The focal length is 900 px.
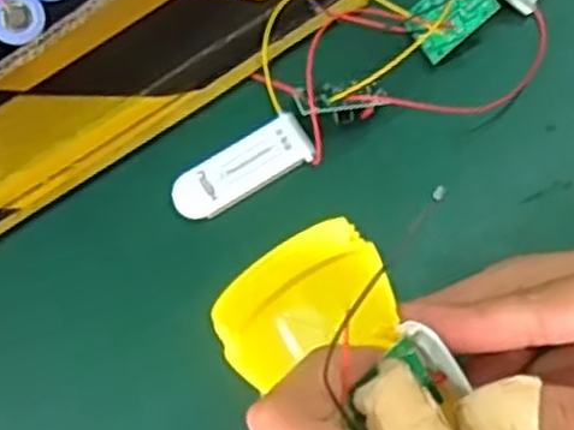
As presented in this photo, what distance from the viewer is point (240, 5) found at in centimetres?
36.5

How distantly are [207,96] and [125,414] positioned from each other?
0.128m

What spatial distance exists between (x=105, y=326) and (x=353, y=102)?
129 mm

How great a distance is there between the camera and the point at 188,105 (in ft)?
1.204

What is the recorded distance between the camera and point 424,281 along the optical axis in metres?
0.351

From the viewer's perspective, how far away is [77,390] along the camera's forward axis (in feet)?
1.151

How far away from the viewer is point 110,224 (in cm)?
36.1

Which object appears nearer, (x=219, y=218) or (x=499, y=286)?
(x=499, y=286)

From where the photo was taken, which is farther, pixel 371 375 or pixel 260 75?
pixel 260 75

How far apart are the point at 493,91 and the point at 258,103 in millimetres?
96

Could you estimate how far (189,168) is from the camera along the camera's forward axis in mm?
359

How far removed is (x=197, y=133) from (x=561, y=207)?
14.7 cm

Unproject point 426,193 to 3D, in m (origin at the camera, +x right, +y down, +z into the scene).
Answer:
(0.055, -0.008, 0.353)

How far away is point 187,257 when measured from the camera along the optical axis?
0.356 m

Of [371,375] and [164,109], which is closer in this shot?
[371,375]

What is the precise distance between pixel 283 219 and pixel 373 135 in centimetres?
4.9

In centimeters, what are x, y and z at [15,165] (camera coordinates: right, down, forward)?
(-10.6, -2.0, 35.7)

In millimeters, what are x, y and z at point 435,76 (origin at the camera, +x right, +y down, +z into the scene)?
(61, -57, 364)

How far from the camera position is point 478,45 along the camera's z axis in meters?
0.365

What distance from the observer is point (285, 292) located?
25.7cm

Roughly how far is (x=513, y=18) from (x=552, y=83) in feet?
0.106
